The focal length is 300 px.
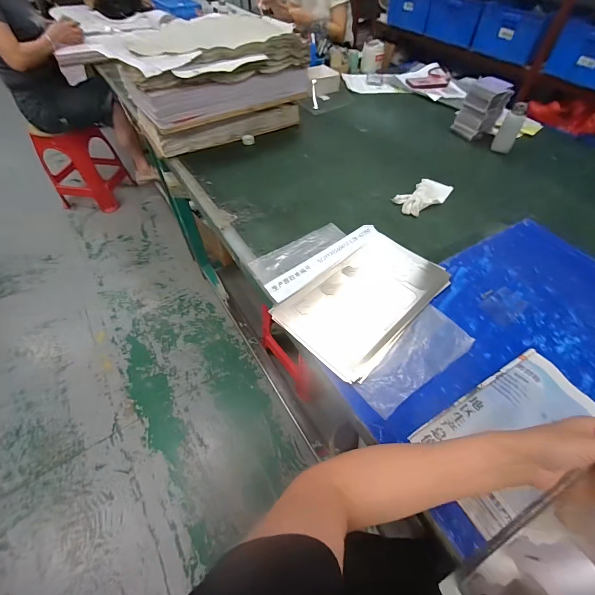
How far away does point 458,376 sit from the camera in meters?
0.459

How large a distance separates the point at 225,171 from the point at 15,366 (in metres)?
1.326

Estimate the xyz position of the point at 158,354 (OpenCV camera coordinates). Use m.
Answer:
(-0.617, 0.255, 1.360)

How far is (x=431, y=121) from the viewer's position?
3.175 ft

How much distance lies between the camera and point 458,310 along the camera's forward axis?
53.2 centimetres

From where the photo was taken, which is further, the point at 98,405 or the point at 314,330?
the point at 98,405

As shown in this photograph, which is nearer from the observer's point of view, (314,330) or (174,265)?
(314,330)

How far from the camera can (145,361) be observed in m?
1.339

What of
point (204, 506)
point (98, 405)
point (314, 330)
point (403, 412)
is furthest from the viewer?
point (98, 405)

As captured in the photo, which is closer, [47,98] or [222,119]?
[222,119]

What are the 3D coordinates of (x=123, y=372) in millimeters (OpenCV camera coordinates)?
(-744, 323, 1314)

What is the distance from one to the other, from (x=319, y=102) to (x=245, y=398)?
46.39 inches

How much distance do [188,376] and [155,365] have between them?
16.3 centimetres

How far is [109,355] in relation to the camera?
4.457ft

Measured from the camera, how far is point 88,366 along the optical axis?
134.0 cm

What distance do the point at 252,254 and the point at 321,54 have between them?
3.572 ft

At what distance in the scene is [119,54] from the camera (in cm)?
72.4

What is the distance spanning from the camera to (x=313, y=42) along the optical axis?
45.90 inches

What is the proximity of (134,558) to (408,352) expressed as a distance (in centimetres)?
107.6

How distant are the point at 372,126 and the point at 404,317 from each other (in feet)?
2.431

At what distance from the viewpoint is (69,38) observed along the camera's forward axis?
4.805 ft

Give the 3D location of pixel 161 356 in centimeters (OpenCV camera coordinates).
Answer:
(-60.3, 26.4, 135.2)

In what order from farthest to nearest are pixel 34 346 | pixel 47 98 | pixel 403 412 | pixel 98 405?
pixel 47 98 > pixel 34 346 > pixel 98 405 > pixel 403 412
